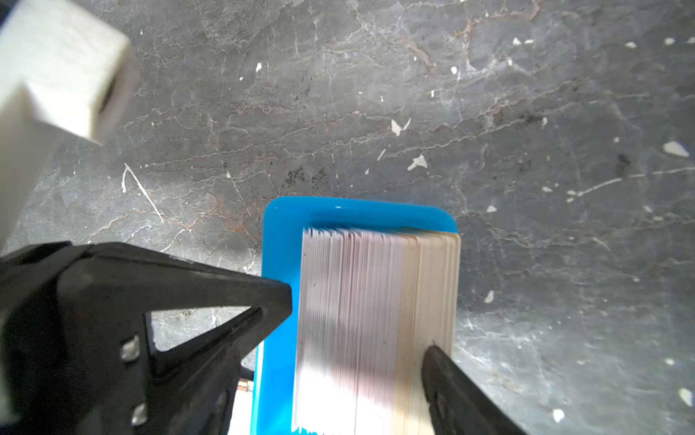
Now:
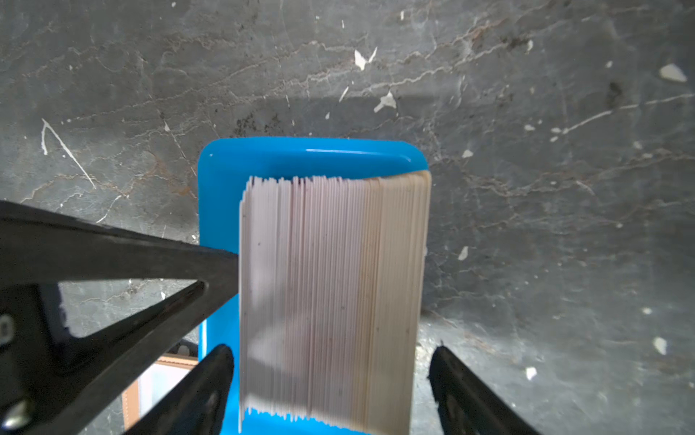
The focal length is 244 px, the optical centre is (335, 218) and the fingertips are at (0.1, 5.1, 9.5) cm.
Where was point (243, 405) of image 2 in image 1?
[294, 425]
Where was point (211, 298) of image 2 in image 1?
[268, 322]
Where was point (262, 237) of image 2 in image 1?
[317, 280]
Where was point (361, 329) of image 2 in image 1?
[401, 362]
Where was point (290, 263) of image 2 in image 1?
[340, 302]
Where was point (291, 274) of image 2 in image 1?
[341, 312]
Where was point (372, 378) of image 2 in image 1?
[410, 407]
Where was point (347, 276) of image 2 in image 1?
[389, 316]
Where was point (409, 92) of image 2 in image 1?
[439, 155]
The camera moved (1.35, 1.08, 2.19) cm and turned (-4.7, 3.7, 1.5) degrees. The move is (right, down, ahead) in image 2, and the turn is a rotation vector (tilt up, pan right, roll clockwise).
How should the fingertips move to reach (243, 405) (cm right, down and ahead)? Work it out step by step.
Same point in image 1: (294, 425)
Lens distortion: small
Corrected for the turn = (294, 425) rotated by (4.7, -3.7, -1.5) degrees = (286, 396)
Parallax in x = 286 - 243 = 43 px
Pixels from centre = 286 - 335 = -49 px
Depth = (focal length * move right - pixels from centre * move ahead) / parallax = (244 * 1.35 - (-49) * 2.19) / 43 = (329.4 - (-107.31)) / 43 = 436.71 / 43 = 10.2 cm
Right of the camera ≈ -3.8 cm
Down from the camera ≈ 7.4 cm
From the fingertips = (right, down, depth) - fingertips = (-3.8, 7.4, 10.2) - (0.1, 5.1, 9.5) = (-3.9, 2.3, 0.7) cm
Would the fingertips close on that exact spot? no
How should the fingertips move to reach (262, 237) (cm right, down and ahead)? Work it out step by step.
Same point in image 1: (317, 280)
Lens distortion: small
Corrected for the turn = (317, 280) rotated by (4.7, -3.7, -1.5) degrees = (303, 260)
Parallax in x = 303 - 262 = 41 px
Pixels from centre = 303 - 335 = -32 px
Depth = (focal length * move right - pixels from centre * move ahead) / parallax = (244 * 1.35 - (-32) * 2.19) / 41 = (329.4 - (-70.08)) / 41 = 399.48 / 41 = 9.7 cm
Right of the camera = (x - centre x) * depth / focal length = (262 - 335) * 9.7 / 244 = -2.9 cm
Down from the camera = (y - centre y) * depth / focal length = (237 - 218) * 9.7 / 244 = 0.8 cm
From the fingertips = (right, down, depth) - fingertips = (-2.9, 0.8, 9.7) - (0.1, 5.1, 9.5) = (-3.0, -4.3, 0.2) cm
Would the fingertips close on that exact spot? no
